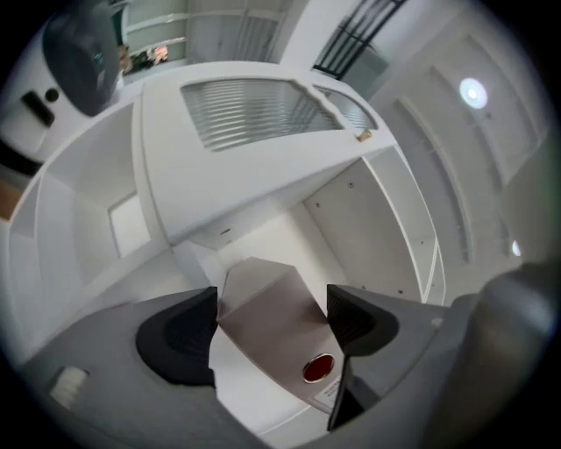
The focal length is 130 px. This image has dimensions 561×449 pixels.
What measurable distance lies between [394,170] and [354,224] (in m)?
0.335

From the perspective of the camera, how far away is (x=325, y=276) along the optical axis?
0.412 m

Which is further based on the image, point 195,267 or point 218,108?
point 218,108

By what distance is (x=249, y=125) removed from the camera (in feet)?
0.460

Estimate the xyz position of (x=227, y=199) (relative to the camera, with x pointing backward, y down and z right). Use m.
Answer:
(-0.106, -0.020, -0.044)

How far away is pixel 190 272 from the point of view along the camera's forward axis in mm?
96

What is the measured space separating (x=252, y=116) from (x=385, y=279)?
18.77 inches

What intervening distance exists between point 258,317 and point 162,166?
0.490ft

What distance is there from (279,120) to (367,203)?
0.246 m

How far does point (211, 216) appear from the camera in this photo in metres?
0.100

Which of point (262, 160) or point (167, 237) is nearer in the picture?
point (167, 237)

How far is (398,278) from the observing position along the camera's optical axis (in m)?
0.261

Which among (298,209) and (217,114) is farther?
(298,209)

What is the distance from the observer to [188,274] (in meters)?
0.095

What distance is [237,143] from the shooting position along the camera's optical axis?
0.125 meters

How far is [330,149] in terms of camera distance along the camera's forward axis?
17.2cm

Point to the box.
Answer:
(262, 295)

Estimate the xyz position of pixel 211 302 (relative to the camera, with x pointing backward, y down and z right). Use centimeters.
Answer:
(-6.9, 4.8, -4.1)
